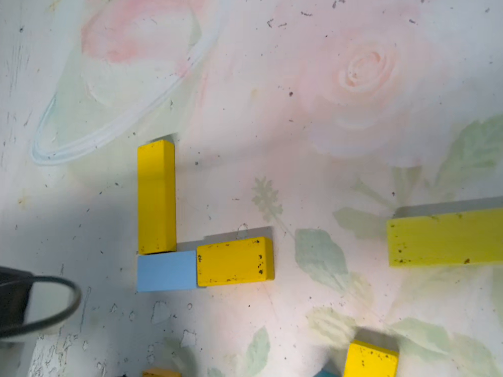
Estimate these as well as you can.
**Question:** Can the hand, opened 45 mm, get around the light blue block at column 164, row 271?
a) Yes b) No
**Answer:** a) Yes

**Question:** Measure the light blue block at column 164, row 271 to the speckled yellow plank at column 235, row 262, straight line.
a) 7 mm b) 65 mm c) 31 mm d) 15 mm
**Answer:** b) 65 mm

